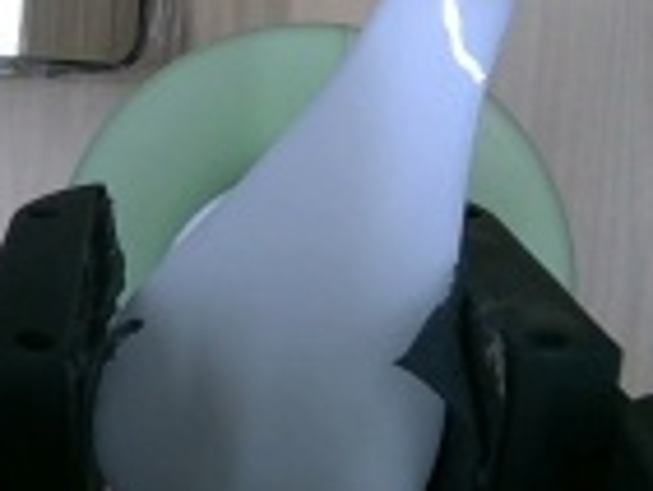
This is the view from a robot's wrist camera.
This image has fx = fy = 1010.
Determine whether point (6, 94) or the pump @ (312, 335) is closer to the camera. Answer: the pump @ (312, 335)
What's the length of the vector from the pump @ (312, 335) to point (400, 335)? Answer: 0.3in
Let me know the depth of point (145, 53). Answer: 11.5in
What's the distance to point (280, 187) from the camera position? Answer: 3.8in
Could you estimate how far point (400, 335) is from the camera? Answer: 3.7in
